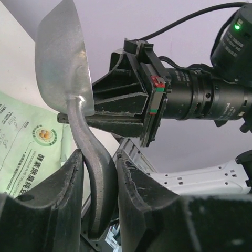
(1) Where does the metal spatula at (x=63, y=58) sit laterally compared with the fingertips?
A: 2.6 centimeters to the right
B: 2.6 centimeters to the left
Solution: B
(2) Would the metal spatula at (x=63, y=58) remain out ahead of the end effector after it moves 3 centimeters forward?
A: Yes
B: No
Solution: A
